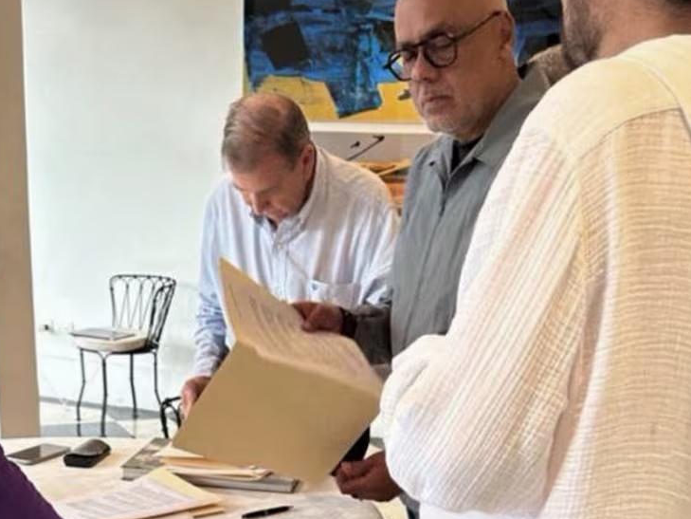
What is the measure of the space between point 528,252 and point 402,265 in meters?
0.88

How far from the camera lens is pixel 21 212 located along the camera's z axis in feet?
8.83

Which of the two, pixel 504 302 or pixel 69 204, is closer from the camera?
pixel 504 302

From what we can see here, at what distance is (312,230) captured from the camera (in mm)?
2137

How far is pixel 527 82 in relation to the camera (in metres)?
1.43

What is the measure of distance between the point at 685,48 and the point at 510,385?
31 centimetres

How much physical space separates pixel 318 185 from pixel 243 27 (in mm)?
2323

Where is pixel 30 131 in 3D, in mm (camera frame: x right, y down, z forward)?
(-1790, -728, 4662)

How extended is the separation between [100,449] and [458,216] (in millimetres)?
808

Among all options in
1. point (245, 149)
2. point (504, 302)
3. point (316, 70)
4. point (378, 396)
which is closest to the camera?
point (504, 302)

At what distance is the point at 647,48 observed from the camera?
69cm

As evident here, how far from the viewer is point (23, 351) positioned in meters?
2.72

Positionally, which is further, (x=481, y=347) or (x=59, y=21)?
(x=59, y=21)

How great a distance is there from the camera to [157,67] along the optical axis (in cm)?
438

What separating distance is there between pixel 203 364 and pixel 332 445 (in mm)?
810

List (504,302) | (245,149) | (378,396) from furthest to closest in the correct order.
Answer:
(245,149)
(378,396)
(504,302)

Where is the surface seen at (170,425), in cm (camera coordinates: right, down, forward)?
(-90, 85, 425)

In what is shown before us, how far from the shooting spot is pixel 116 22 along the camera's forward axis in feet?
14.5

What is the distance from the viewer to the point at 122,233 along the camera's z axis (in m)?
4.61

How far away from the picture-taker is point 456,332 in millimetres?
678

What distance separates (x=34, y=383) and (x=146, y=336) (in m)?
1.41

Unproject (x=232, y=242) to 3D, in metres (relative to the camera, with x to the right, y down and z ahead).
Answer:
(-0.30, -0.05, 2.23)

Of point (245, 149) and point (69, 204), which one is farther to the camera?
point (69, 204)
